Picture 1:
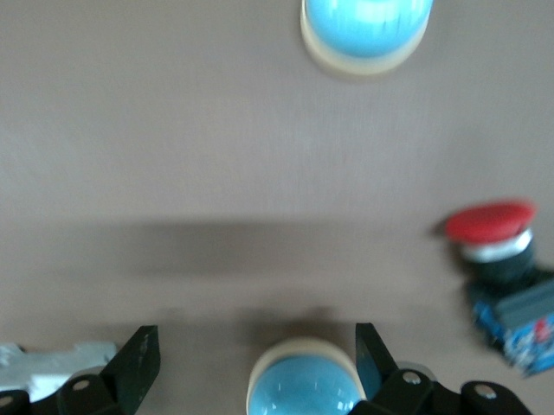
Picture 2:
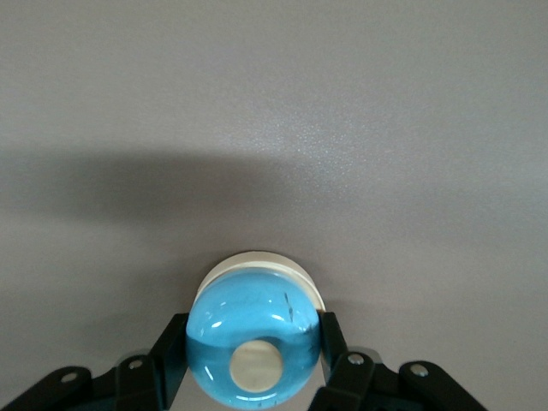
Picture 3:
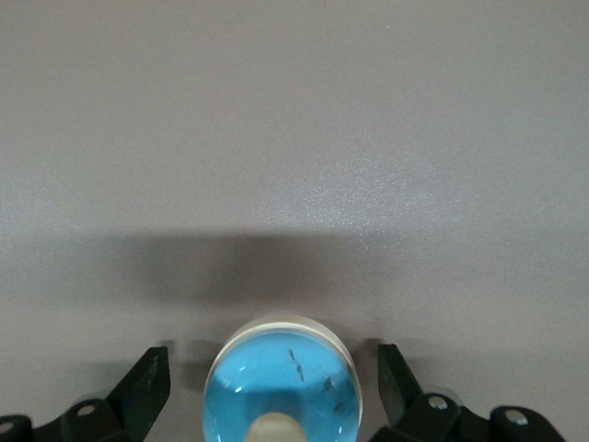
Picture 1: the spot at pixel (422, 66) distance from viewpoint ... 176 mm
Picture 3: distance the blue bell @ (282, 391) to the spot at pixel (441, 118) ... 127 mm
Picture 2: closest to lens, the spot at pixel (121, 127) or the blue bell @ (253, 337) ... the blue bell @ (253, 337)
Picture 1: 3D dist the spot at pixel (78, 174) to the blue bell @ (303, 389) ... 164 mm
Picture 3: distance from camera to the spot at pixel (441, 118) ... 154 mm
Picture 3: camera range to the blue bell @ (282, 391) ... 118 mm
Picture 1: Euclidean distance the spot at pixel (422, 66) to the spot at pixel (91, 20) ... 179 mm
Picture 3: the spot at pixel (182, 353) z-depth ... 153 mm
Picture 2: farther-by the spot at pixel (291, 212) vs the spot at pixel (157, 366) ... 42 mm
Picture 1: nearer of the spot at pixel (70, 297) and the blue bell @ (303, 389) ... the blue bell @ (303, 389)
